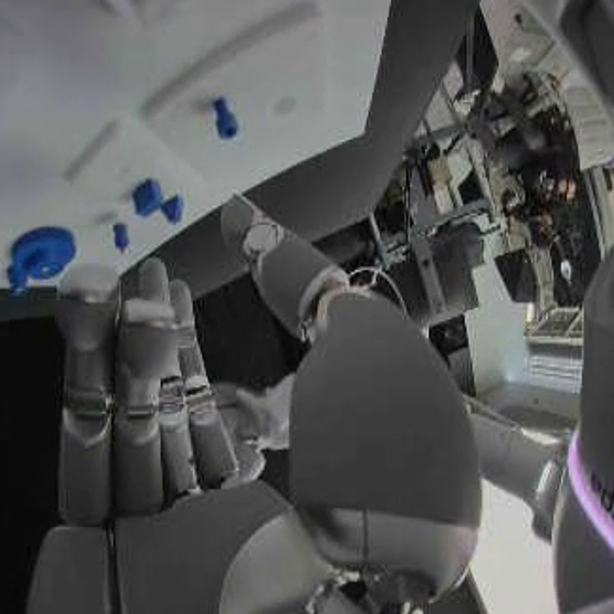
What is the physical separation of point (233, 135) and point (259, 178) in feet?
0.428

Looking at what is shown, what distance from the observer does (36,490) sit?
0.609ft

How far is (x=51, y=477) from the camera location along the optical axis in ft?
0.716

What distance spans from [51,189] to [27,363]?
0.961 ft

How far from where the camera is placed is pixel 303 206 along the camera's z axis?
16.80 inches

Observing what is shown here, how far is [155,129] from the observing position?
0.427 ft

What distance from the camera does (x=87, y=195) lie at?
13.9cm

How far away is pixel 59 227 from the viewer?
0.143m

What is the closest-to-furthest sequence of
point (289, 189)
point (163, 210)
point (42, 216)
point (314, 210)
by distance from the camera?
point (42, 216), point (163, 210), point (289, 189), point (314, 210)

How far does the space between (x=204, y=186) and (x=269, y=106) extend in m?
0.096

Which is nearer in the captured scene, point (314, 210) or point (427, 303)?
point (314, 210)

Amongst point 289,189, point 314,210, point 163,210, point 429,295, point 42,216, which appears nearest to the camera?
point 42,216

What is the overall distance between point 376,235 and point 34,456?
1.350m

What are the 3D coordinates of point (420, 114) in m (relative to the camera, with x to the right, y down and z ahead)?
(0.142, -0.181, 0.267)

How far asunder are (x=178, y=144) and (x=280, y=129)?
3.42 inches

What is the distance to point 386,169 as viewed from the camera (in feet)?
1.318

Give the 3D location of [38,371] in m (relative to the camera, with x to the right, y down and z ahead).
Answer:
(-0.403, 0.071, 0.236)

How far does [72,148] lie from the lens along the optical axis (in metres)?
0.099

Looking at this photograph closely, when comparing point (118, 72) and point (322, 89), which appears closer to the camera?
point (118, 72)

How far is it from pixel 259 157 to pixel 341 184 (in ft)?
0.658

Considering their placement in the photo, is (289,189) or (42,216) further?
(289,189)

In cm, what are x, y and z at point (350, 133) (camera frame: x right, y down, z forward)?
(5.3, -14.9, 25.8)

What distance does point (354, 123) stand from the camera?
241 millimetres
